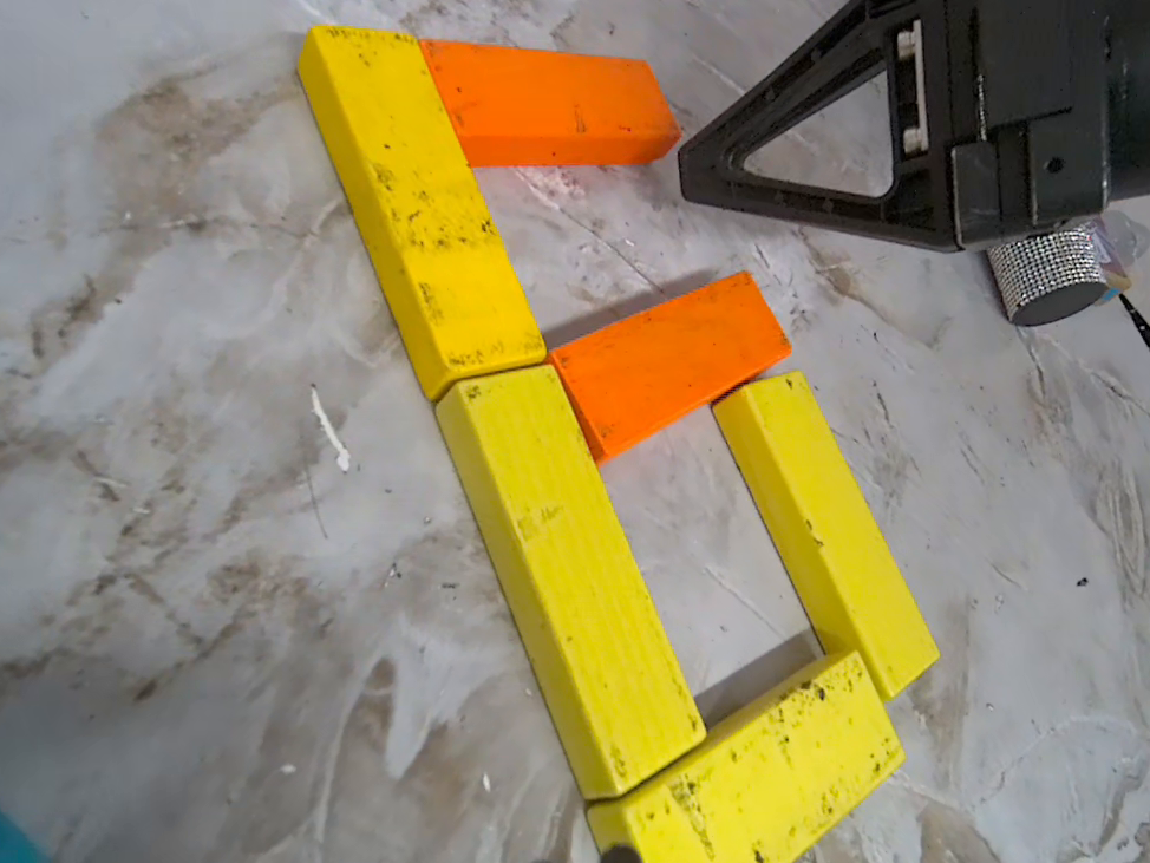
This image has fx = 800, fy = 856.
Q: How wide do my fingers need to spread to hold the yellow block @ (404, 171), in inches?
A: About 1.2 in.
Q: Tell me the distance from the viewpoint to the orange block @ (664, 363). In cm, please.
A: About 21.5 cm.
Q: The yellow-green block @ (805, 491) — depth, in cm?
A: About 22.6 cm.
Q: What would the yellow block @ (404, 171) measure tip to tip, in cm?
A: About 8.9 cm.
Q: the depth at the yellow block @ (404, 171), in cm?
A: About 18.9 cm.
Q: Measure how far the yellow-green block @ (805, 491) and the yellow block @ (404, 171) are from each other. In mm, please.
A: About 135 mm.
